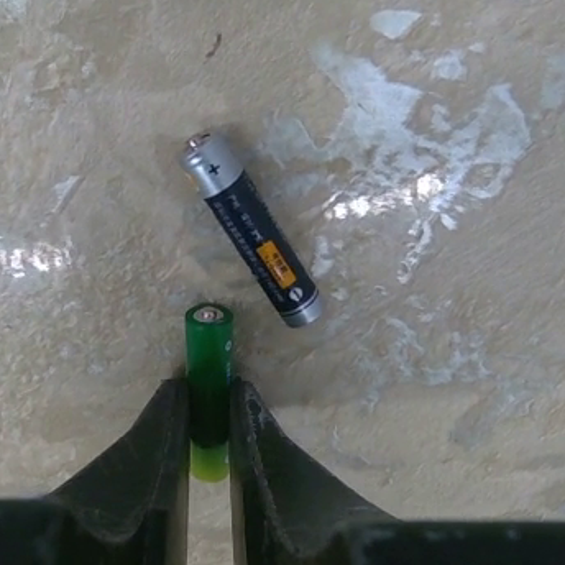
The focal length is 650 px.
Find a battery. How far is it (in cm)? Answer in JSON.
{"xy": [224, 183], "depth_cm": 11.9}
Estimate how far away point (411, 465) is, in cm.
16.1
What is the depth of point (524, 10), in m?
0.112
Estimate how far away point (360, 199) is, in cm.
12.9
